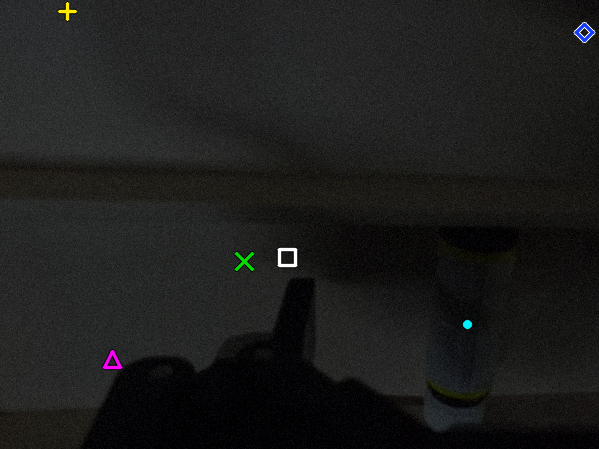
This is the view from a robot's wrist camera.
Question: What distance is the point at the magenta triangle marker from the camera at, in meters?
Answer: 0.196 metres

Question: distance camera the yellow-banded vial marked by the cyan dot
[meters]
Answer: 0.170 metres

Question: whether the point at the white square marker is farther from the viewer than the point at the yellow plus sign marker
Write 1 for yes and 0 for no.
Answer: 1

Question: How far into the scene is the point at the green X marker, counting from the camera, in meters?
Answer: 0.182 metres

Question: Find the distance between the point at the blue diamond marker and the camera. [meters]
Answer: 0.155 metres

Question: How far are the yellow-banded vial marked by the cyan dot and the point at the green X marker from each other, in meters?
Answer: 0.072 metres

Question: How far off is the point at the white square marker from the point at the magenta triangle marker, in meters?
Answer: 0.069 metres

